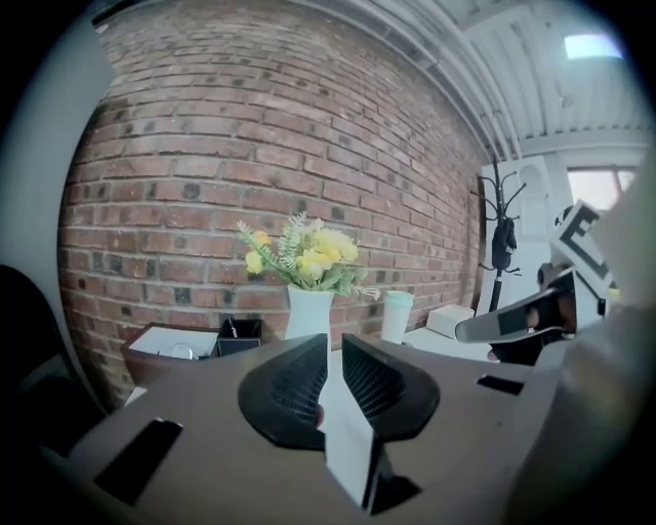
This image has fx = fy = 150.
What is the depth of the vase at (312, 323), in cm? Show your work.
Physical size ≈ 6.6 cm
Edges: (288, 322), (329, 324)
Apparent size = √((329 - 288)² + (324 - 322)²) = 41 px
Depth = focal length · physical size / apparent size = 150 · 6.6 / 41 = 24.1 cm
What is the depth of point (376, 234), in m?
0.482
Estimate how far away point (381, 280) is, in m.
0.510
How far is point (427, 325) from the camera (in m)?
0.594
